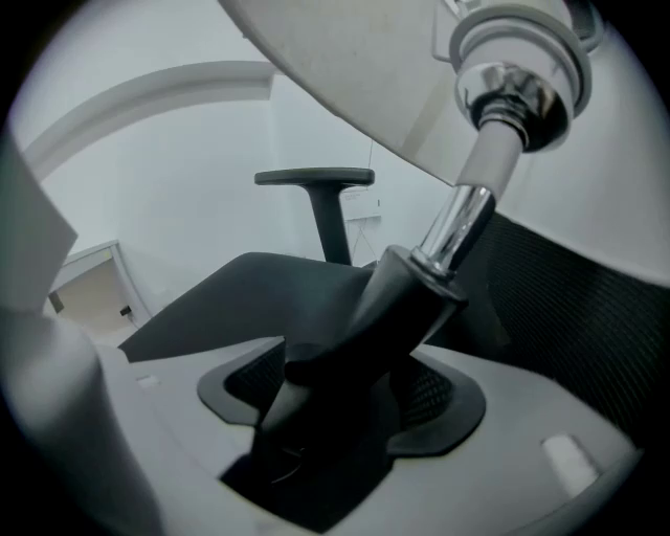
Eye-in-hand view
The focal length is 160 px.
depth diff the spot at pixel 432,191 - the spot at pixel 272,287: 568 millimetres.
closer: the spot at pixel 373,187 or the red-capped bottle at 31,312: Not in the image.
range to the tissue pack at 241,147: Not in view.
